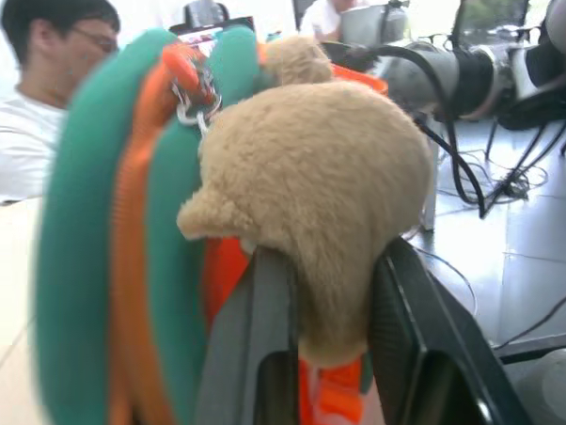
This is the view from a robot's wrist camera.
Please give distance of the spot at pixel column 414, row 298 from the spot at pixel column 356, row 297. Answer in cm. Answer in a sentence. Measured in 3D, the distance from the spot at pixel column 414, row 298 to the spot at pixel column 356, row 297 is 1.4 cm.
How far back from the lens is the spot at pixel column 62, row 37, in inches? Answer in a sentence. From the viewpoint of this photo, the spot at pixel column 62, row 37 is 32.3 in away.
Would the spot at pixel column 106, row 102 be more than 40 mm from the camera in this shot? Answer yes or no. Yes.
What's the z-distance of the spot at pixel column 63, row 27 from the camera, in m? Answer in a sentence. Relative to the camera, the spot at pixel column 63, row 27 sits at a depth of 0.817 m.
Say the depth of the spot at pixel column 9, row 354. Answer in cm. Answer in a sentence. The distance between the lens and the spot at pixel column 9, row 354 is 36.7 cm.
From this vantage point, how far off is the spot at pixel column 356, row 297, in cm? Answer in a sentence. From the viewpoint of this photo, the spot at pixel column 356, row 297 is 7.6 cm away.
